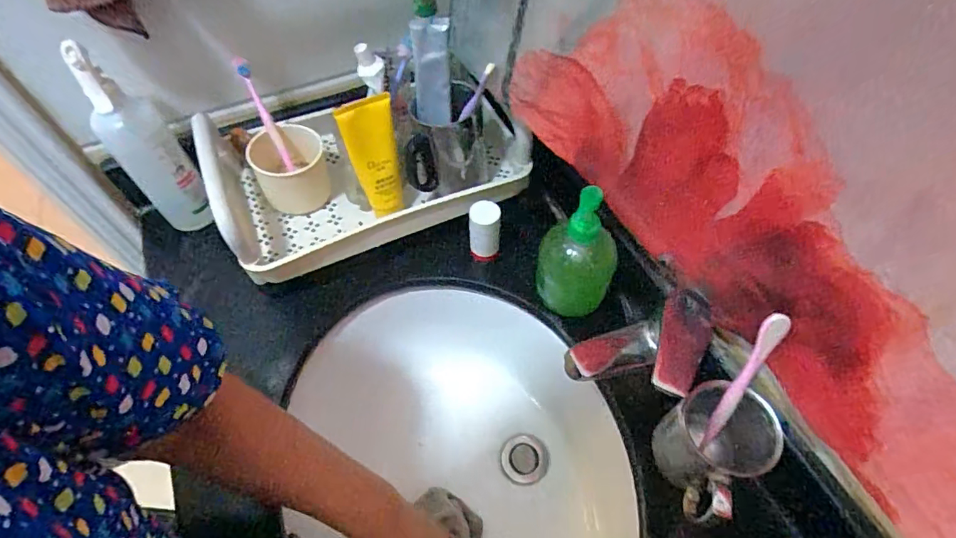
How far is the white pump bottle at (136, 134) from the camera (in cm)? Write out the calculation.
Endpoints: (60, 44), (213, 222)
Actual size ≈ 26.5 cm
Size in the image = √((213 − 60)² + (222 − 44)²) = 235 px
Focal length ≈ 490 px
Distance = focal length × actual size ÷ size in the image = 490 × 26.5 ÷ 235 = 55.3 cm
